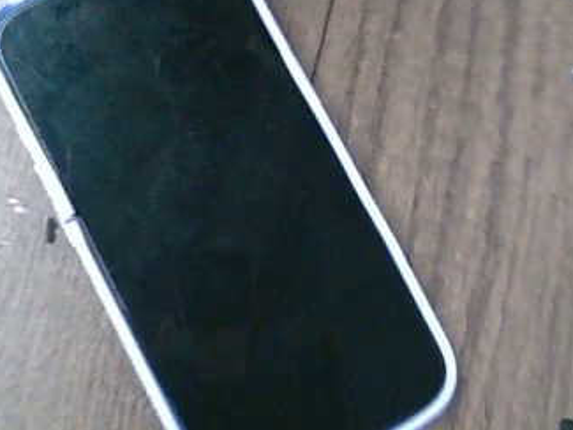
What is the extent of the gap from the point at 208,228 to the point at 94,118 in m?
0.042

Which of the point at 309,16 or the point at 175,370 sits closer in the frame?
the point at 175,370

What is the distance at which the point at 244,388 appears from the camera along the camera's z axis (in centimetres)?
17.7

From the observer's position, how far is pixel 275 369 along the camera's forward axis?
0.178m

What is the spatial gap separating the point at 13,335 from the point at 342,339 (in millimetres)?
89

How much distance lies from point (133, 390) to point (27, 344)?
0.031 metres

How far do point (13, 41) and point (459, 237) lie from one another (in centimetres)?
13.6

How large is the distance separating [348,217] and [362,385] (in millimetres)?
44

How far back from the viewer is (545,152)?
0.211m

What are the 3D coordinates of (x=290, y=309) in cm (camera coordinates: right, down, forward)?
(0.1, 2.5, 18.1)

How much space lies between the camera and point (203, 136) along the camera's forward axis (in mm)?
183

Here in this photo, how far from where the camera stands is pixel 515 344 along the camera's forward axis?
0.202 m

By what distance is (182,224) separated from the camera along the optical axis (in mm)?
179

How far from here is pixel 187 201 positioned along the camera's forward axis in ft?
0.590

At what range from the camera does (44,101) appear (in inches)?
6.99

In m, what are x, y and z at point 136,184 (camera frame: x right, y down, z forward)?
(-0.040, -0.008, 0.178)

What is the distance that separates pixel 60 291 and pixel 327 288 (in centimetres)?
7.2

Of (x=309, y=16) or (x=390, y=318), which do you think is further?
(x=309, y=16)

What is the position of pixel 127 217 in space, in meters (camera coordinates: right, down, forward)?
(-0.042, 0.001, 0.177)

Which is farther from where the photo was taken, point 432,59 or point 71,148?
point 432,59

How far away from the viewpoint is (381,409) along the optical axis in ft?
0.594
